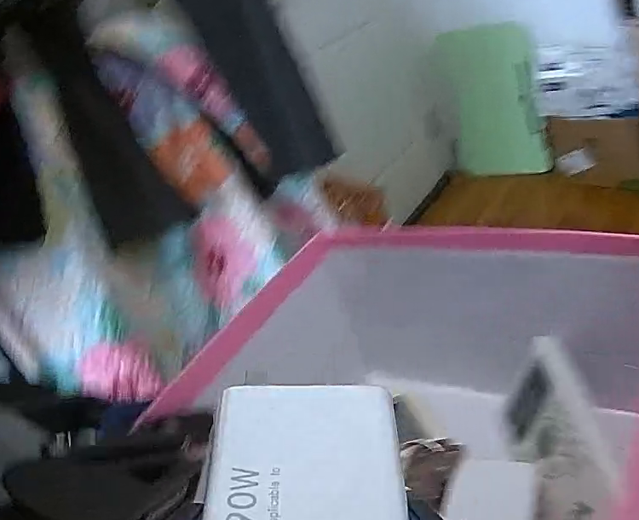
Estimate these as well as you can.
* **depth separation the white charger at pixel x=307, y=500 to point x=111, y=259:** 0.84 m.
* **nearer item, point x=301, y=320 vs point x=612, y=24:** Point x=301, y=320.
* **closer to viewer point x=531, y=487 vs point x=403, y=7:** Point x=531, y=487.
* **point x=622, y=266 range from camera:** 0.27 m.
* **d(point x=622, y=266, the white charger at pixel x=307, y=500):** 0.21 m.
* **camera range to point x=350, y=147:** 2.01 m.
